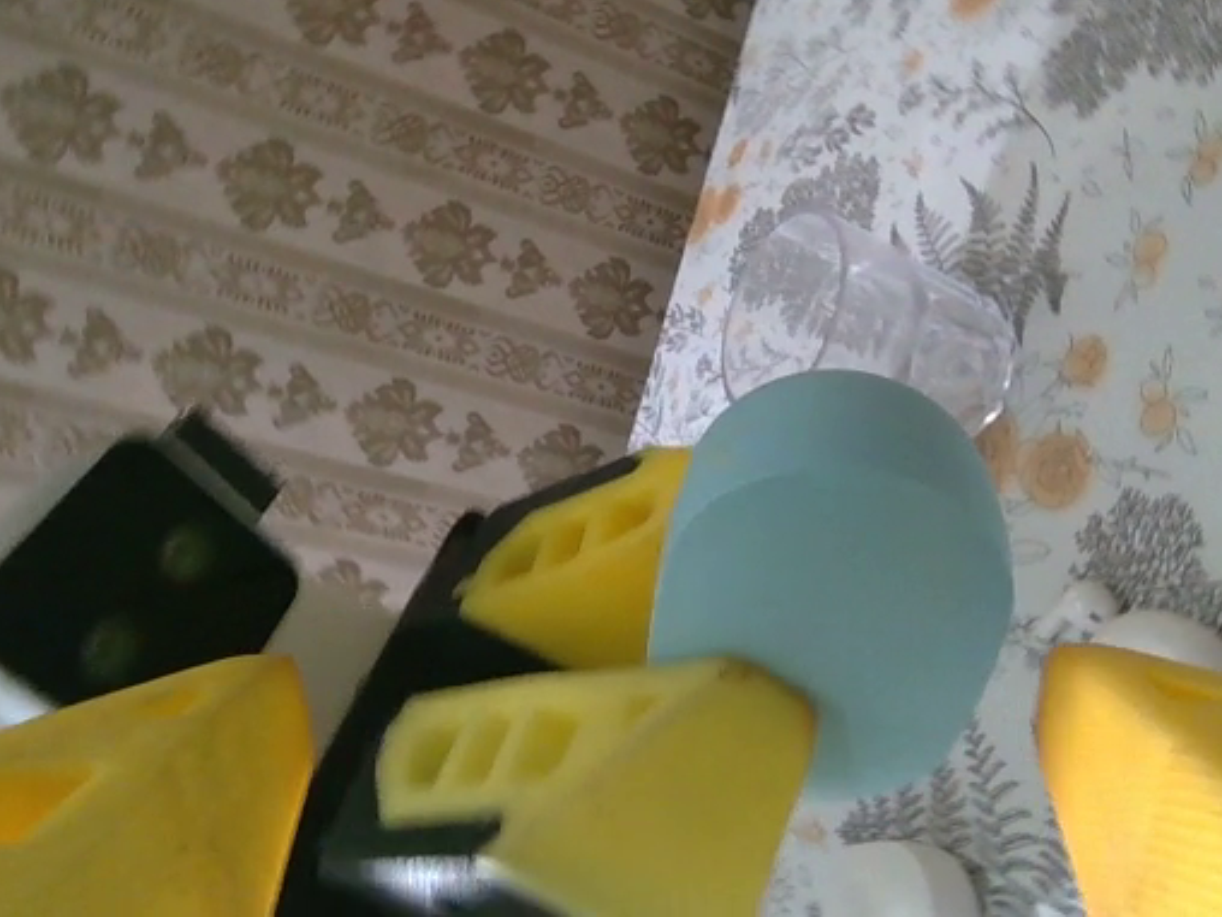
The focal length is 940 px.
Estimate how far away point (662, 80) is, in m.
0.78
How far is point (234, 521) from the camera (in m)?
0.15
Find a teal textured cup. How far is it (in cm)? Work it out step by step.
Pixel: (838, 557)
Endpoints: (671, 527), (1002, 637)
Size in pixels = sqrt((1002 - 671)^2 + (637 - 527)^2) = 349 px
Actual size: about 3.7 cm
Depth = focal length * actual size / size in pixels = 940 * 3.7 / 349 = 10.0 cm
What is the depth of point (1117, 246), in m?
0.33
